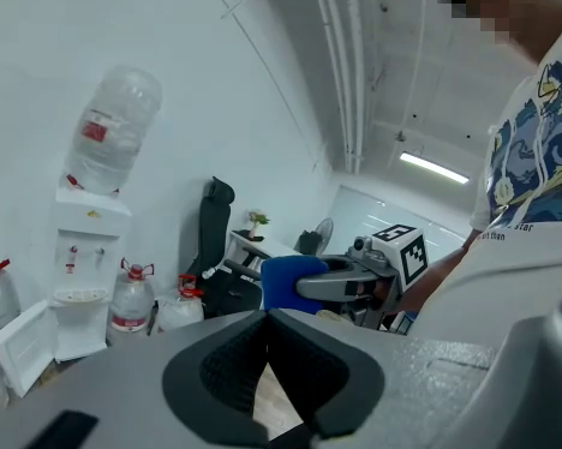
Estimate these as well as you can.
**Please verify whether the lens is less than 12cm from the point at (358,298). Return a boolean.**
False

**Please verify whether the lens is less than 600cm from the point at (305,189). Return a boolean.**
True

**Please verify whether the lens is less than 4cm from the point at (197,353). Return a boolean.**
False

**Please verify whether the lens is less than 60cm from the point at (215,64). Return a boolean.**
False

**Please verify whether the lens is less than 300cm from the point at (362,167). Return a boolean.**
False

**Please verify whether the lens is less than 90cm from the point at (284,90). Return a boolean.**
False

